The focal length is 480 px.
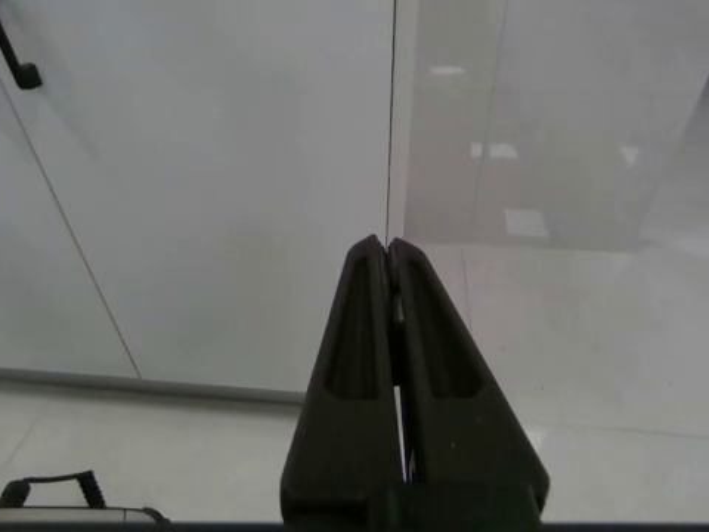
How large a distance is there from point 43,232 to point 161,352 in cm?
23.3

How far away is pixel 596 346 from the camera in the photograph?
91.1 cm

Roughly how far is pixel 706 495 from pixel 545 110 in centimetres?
75.5

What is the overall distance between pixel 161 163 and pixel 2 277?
13.14 inches

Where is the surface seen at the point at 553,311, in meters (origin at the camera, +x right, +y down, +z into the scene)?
(0.399, 0.092, 0.975)

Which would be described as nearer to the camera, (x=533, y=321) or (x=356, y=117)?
(x=356, y=117)

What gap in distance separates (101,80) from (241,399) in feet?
1.865

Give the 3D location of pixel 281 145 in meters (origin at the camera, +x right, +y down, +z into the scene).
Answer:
(-0.073, -0.119, 0.481)

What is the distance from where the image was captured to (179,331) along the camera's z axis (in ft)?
2.240

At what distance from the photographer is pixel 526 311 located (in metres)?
0.977

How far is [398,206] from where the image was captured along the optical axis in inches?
20.14

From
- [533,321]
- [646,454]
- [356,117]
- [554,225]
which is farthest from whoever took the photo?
[554,225]

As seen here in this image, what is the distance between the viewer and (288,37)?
1.367ft

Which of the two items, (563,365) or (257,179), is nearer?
(257,179)

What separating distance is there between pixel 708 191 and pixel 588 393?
0.772 metres

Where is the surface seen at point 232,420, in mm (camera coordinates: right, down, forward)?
(-208, 263, 816)

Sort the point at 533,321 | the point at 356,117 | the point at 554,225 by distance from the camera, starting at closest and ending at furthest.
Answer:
the point at 356,117 < the point at 533,321 < the point at 554,225

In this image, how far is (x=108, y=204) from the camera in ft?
1.814

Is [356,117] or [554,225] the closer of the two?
[356,117]

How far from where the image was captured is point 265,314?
0.637m

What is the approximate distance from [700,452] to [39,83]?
100.7 centimetres

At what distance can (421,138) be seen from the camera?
1.086 meters

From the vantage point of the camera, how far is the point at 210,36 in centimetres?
42.3
